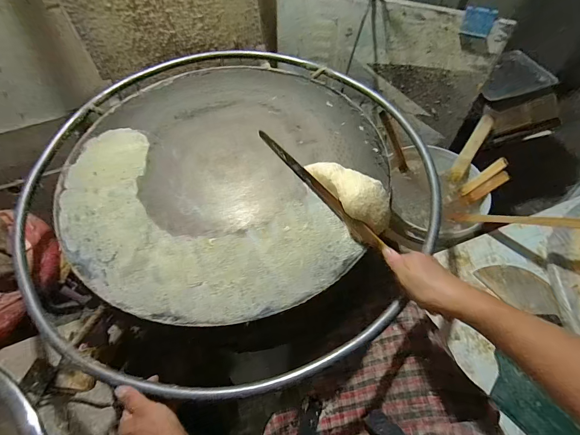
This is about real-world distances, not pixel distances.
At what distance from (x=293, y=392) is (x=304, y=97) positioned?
0.62 metres

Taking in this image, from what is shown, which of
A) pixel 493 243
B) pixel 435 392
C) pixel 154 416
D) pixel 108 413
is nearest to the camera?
pixel 154 416

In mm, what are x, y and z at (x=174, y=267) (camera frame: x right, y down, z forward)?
(-187, 80, 502)

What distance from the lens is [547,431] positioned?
53.1 cm

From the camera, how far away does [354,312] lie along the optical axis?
60.8 centimetres

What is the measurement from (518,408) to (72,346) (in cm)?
76.3

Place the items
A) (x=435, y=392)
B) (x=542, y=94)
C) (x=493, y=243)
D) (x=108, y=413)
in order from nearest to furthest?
1. (x=435, y=392)
2. (x=108, y=413)
3. (x=493, y=243)
4. (x=542, y=94)

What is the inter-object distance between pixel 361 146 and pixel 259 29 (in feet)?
1.67

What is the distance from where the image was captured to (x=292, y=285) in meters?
0.49

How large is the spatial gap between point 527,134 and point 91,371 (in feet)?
5.42

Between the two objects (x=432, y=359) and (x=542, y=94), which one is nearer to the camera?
(x=432, y=359)

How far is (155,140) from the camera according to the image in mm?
658

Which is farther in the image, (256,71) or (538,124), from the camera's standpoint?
(538,124)

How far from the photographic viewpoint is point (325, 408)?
55.3 centimetres

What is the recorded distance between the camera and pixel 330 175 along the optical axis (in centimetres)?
53.2

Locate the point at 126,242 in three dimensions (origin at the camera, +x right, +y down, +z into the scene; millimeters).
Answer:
(-280, 42, 529)

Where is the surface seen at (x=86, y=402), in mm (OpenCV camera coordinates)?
(-386, 351, 588)

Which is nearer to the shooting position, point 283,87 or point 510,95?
point 283,87

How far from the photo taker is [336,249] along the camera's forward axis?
1.695ft

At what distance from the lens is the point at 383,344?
551 mm

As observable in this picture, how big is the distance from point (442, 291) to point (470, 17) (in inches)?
28.25

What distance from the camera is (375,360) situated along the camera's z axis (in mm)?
552

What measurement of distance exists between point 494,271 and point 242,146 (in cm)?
61.5
